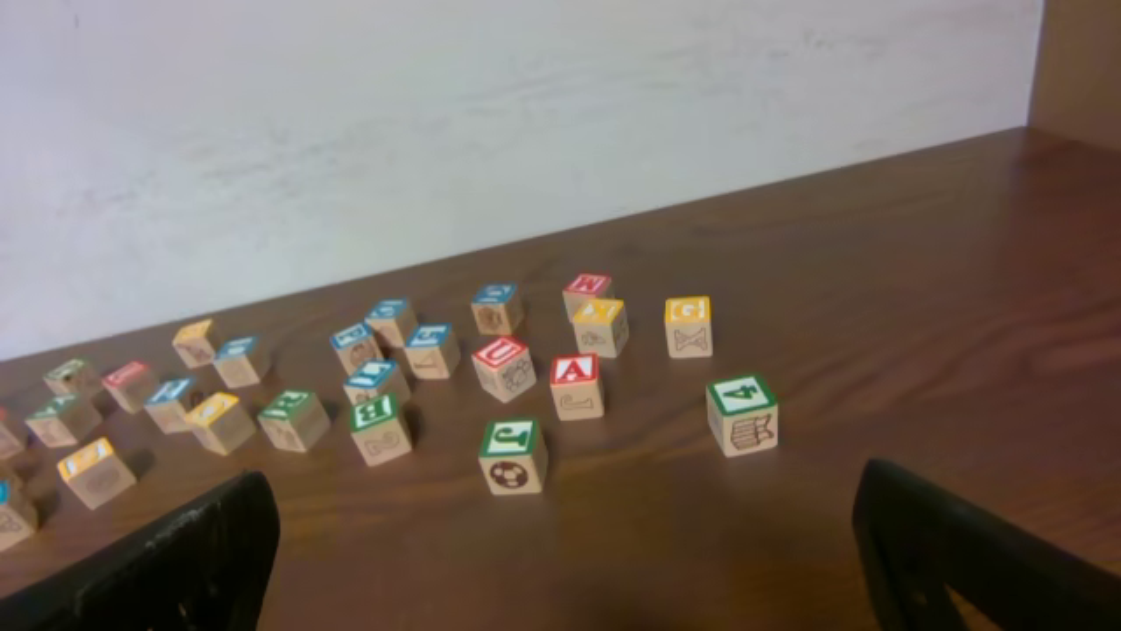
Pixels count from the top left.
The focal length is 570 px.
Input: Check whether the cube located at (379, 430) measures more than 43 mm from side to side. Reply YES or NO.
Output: NO.
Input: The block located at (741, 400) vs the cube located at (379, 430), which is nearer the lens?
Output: The block.
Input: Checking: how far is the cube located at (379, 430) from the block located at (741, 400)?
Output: Roughly 21.7 cm.
